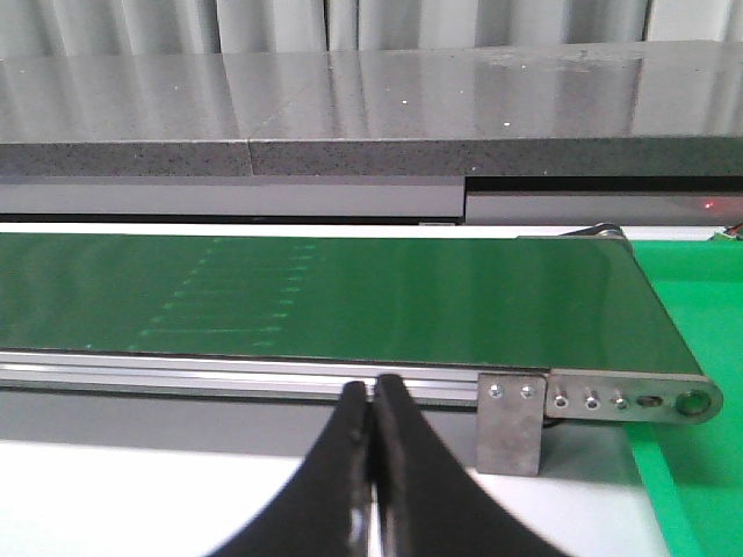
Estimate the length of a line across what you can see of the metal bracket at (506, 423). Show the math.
True size: about 3.1 cm
Edges: (477, 423), (541, 424)
Size in the image = sqrt((541 - 477)^2 + (424 - 423)^2) = 64 px
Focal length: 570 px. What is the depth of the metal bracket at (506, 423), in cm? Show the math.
Distance = focal length * true size / size in the image = 570 * 3.1 / 64 = 27.6 cm
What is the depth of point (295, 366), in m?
0.30
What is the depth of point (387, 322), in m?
0.32
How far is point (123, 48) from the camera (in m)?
1.05
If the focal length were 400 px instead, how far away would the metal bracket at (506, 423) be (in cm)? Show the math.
Distance = focal length * true size / size in the image = 400 * 3.1 / 64 = 19.4 cm
